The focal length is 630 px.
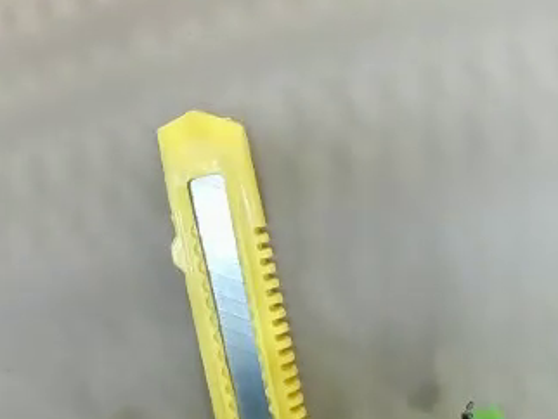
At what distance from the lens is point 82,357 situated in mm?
170

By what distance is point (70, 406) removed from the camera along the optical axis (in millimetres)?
172

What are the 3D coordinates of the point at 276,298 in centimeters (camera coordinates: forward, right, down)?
(16.0, -0.1, 2.3)

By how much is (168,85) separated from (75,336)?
7.5cm

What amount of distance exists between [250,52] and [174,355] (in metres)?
0.085

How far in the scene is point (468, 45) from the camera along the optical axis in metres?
0.158

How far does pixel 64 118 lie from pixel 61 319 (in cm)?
5.7

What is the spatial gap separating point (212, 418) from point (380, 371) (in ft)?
0.160

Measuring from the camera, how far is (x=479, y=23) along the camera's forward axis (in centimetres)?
15.7

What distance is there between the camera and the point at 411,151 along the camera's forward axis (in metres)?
0.161

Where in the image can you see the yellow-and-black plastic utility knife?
[241,359]

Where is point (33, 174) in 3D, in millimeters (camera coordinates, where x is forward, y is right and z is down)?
(167, -69, -11)

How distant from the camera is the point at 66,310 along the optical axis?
0.169 m

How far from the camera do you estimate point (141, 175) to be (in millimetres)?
165

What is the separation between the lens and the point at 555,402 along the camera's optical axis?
163 mm
